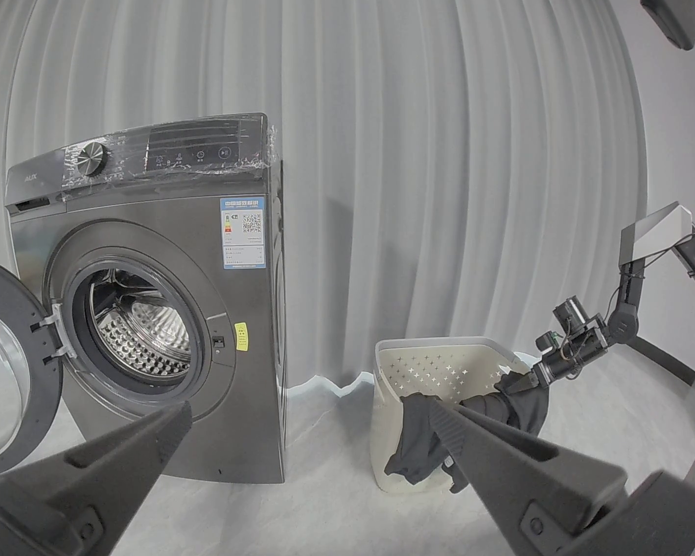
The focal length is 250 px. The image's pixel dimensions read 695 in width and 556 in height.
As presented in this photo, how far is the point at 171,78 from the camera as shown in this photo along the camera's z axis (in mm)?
595

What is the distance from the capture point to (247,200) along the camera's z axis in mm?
362

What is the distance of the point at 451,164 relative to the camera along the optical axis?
86.3 cm

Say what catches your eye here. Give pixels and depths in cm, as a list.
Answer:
- drum [134,328]: 60.6 cm

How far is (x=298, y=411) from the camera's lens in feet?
2.882

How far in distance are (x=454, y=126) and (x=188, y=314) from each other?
100.7 centimetres

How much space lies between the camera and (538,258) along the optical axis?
3.261ft

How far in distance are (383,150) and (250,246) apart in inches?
26.29

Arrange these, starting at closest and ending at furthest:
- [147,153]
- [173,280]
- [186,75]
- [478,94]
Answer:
[147,153] → [173,280] → [186,75] → [478,94]

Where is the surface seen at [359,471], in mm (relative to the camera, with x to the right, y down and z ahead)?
(56, 571, 652)

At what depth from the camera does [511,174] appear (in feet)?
2.884

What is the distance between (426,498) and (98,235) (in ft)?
3.263

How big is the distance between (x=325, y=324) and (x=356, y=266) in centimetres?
26.8

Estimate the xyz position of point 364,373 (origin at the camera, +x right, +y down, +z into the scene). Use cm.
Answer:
(8.1, 41.2, 108.0)

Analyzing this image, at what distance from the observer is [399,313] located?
0.966 meters

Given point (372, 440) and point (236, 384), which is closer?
point (236, 384)

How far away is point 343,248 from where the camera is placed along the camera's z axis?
86.3 cm

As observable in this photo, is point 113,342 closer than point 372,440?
Yes
